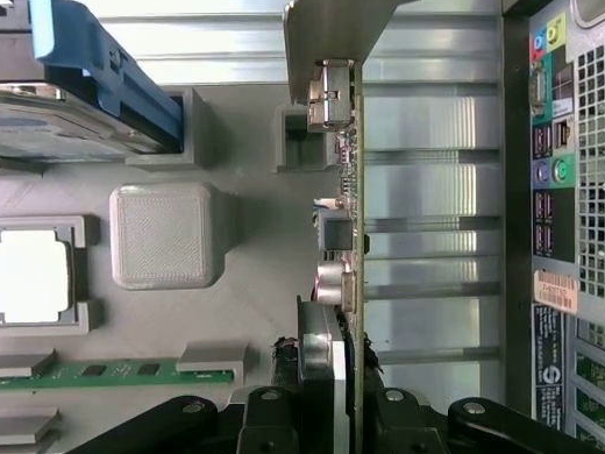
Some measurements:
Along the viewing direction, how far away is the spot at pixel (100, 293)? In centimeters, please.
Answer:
25.9 cm from the camera.
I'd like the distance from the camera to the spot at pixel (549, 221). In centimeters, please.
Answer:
Looks like 23.8 cm.
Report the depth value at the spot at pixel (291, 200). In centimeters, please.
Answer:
The spot at pixel (291, 200) sits about 26.2 cm away.
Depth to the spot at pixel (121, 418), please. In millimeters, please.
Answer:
About 261 mm from the camera.
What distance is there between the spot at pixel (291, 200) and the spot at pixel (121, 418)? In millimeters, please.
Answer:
Somewhere around 158 mm.
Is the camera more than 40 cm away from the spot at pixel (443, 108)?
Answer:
no
